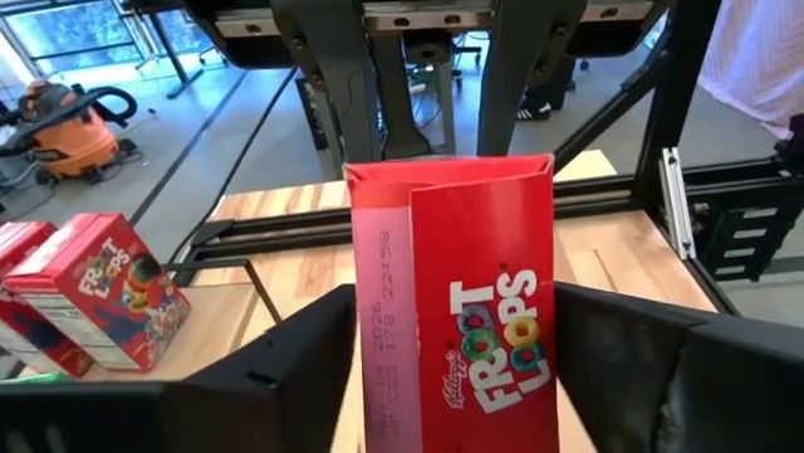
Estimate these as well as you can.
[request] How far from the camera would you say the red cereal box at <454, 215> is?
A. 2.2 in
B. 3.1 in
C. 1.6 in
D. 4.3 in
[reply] B.
